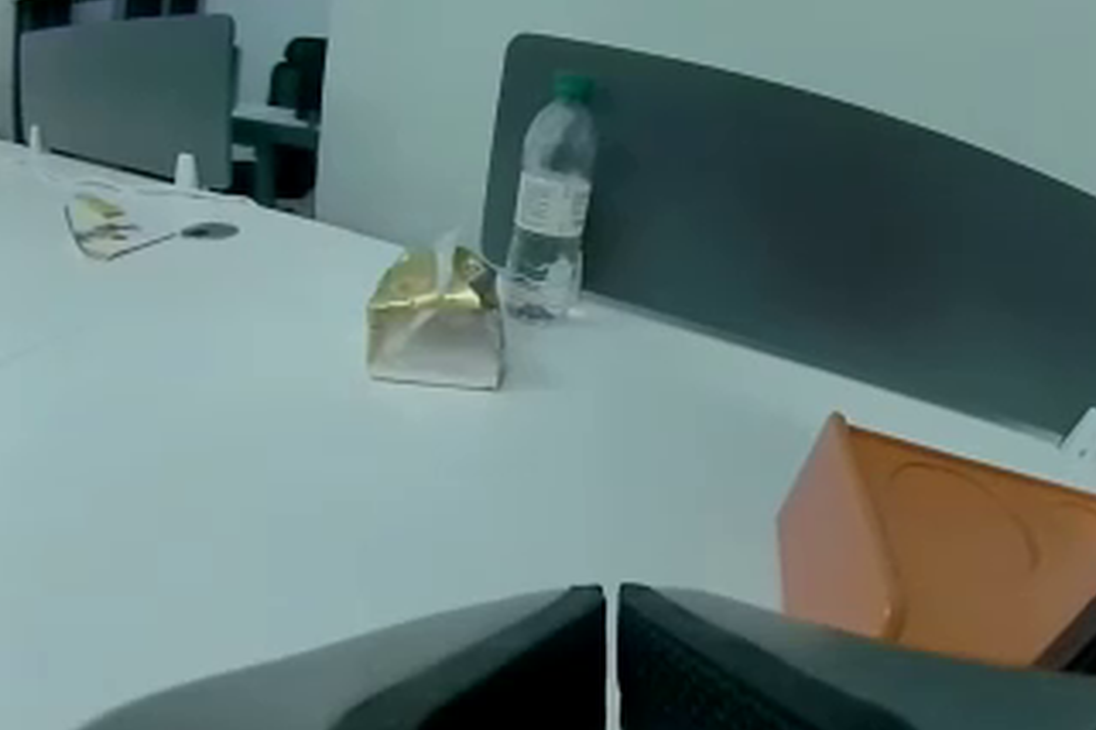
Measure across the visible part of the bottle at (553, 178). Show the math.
Physical span ≈ 21.4 cm
Opposite edges: (538, 318), (566, 73)
Span in the image = sqrt((566 - 538)^2 + (318 - 73)^2) = 247 px
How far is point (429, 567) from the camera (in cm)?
22.1
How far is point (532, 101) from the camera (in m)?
0.466
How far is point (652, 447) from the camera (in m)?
0.340
